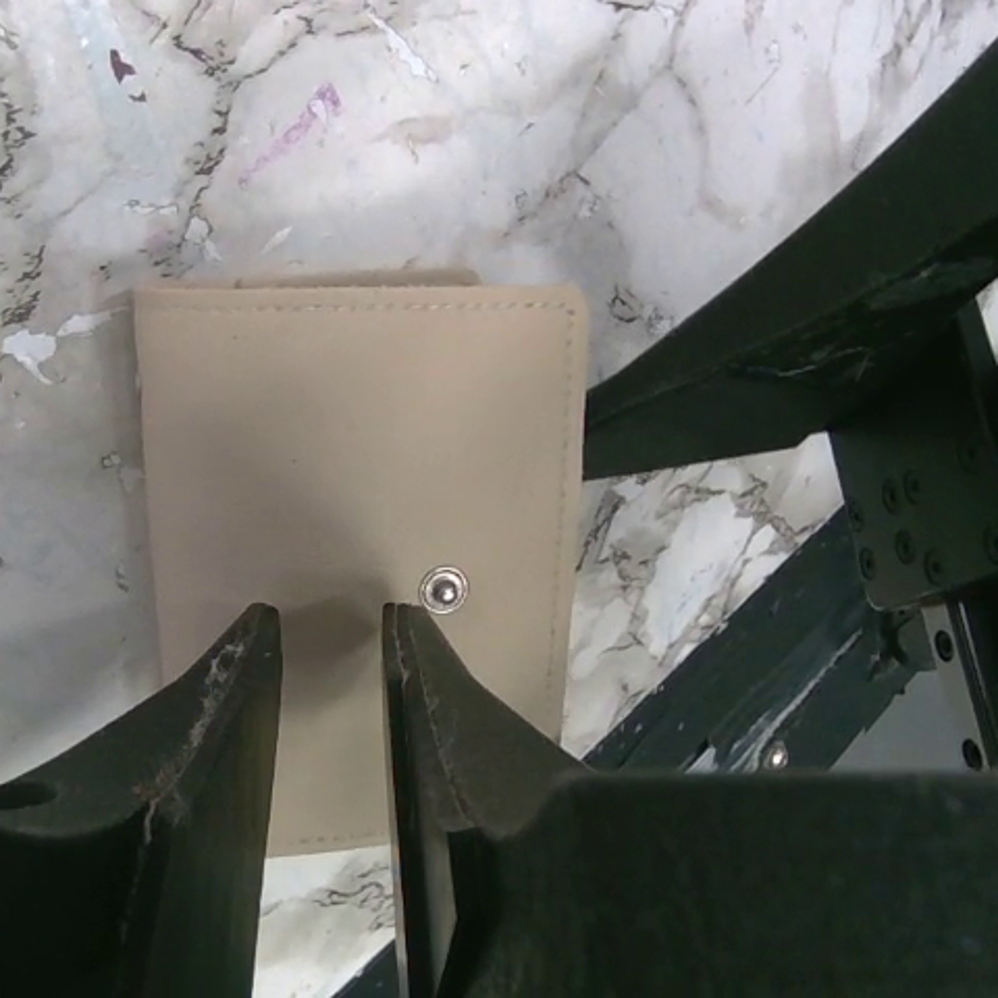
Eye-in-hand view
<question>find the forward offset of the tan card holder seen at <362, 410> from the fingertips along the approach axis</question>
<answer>0.028 metres.</answer>
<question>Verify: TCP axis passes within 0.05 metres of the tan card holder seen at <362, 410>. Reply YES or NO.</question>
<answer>YES</answer>
